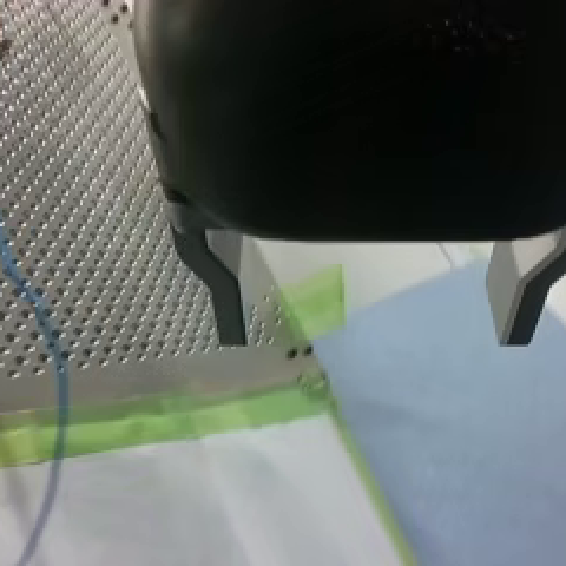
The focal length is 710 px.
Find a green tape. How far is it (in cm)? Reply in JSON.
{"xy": [310, 298], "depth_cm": 84.8}
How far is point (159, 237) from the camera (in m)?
0.741
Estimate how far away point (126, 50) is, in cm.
90.5
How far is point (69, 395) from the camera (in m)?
0.555
